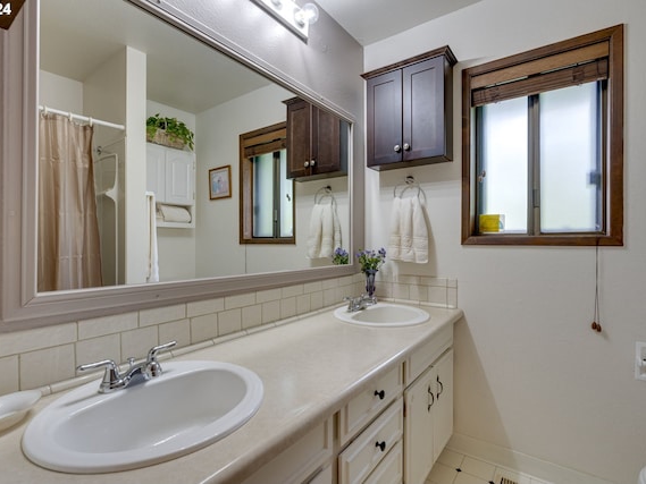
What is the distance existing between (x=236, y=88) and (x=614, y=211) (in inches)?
68.9

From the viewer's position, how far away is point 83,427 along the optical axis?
2.26 ft

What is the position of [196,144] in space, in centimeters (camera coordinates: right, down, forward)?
(-49, -38, 122)

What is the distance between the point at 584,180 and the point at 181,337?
1.95m

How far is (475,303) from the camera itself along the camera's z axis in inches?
68.9

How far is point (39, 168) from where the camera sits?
2.59 feet

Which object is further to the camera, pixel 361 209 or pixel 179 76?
pixel 361 209

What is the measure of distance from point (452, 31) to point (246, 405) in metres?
2.15

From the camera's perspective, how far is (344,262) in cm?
194

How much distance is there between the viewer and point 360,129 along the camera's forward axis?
83.0 inches

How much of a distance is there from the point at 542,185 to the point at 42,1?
2095 mm

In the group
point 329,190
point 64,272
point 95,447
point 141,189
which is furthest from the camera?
point 329,190

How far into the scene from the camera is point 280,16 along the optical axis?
4.70 feet

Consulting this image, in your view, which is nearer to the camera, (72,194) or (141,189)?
(72,194)

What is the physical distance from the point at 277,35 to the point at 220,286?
1177 millimetres

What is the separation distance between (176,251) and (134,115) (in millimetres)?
466

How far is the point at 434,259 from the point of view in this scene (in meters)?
1.88

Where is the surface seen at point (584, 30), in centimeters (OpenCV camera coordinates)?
(124, -100, 147)

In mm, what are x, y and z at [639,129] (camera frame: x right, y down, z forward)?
(1377, -489, 1354)

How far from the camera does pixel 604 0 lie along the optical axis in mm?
1423

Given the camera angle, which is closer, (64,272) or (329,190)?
(64,272)

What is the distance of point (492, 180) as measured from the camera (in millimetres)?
1799

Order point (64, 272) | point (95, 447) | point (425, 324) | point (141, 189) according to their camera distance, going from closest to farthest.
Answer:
point (95, 447) → point (64, 272) → point (141, 189) → point (425, 324)
